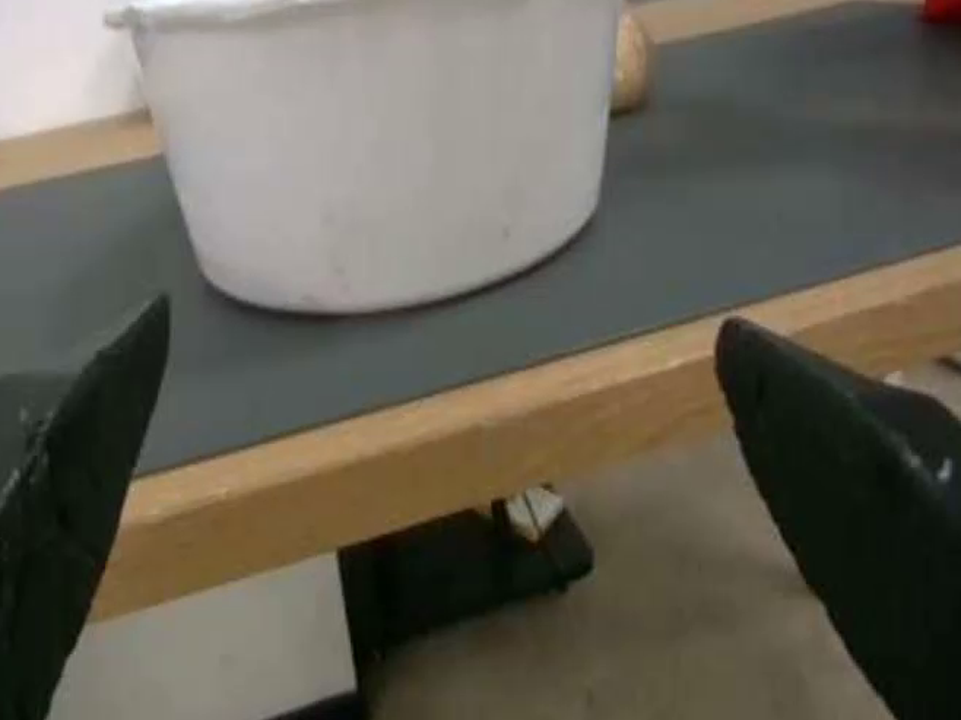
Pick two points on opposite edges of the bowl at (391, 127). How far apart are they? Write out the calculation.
Real size ≈ 18.1 cm
Opposite edges: (168, 168), (611, 87)
Size in pixels = √((611 - 168)² + (168 - 87)²) = 450 px
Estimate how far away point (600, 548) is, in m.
1.318
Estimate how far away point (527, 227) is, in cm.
28.3
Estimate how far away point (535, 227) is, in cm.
28.5
